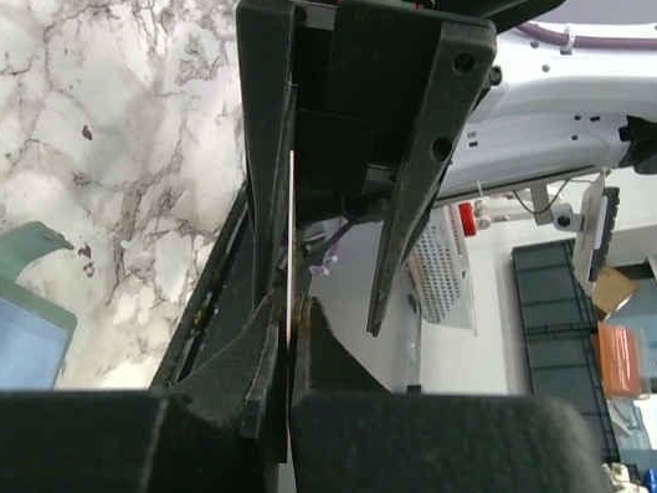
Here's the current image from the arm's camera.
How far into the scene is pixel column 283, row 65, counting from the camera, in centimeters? approx. 18.3 cm
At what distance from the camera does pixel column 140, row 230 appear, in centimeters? approx. 34.4 cm
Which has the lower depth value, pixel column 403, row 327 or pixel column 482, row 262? pixel column 403, row 327
